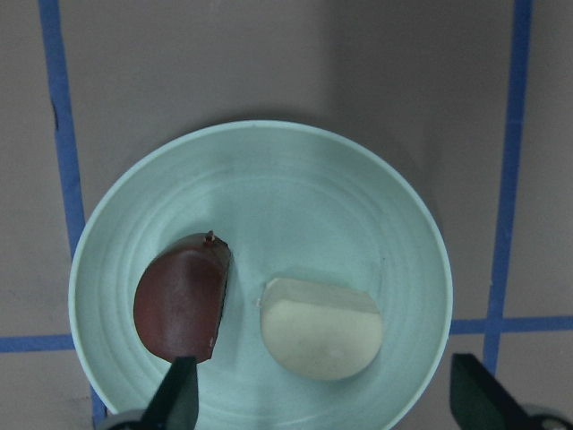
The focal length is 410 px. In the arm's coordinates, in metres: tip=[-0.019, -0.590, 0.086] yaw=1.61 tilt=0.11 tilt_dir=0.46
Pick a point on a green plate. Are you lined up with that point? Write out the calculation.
Green plate: at (305, 205)
Where the gripper would land: (310, 318)
Offset right in the image ≈ 0.001 m
Offset up in the image ≈ 0.049 m
Image right, in the arm's axes = (cos(yaw), sin(yaw)) = (cos(1.61), sin(1.61)) = (-0.039, 0.999)
Image up, in the arm's axes = (-sin(yaw), cos(yaw)) = (-0.999, -0.039)
Move = offset right × image right + offset up × image up = 0.001 × (-0.039, 0.999) + 0.049 × (-0.999, -0.039) = (-0.049, -0.001) m
Goal = tip + move = (-0.019, -0.590) + (-0.049, -0.001) = (-0.068, -0.591) m
Distance to move = √((-0.049)² + (-0.001)²) = 0.049 m
Lined up (within 0.02 m)? 0.049 ≥ 0.02, so no
